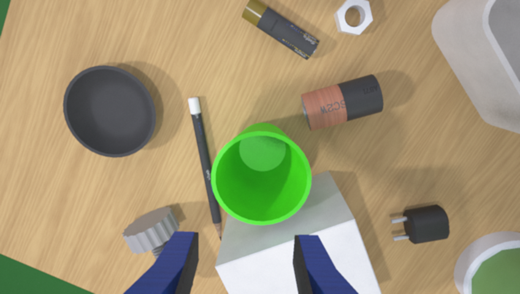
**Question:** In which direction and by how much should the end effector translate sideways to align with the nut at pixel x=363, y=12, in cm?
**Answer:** 9.2 centimeters right

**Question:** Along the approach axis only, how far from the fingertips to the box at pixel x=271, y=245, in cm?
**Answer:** approx. 9.4 centimeters

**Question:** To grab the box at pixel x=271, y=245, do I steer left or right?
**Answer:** right

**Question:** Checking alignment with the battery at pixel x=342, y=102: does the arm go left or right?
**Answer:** right

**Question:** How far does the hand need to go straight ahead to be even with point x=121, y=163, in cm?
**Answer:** approx. 19.5 centimeters

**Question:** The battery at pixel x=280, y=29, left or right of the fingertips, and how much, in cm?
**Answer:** 2.5 centimeters right

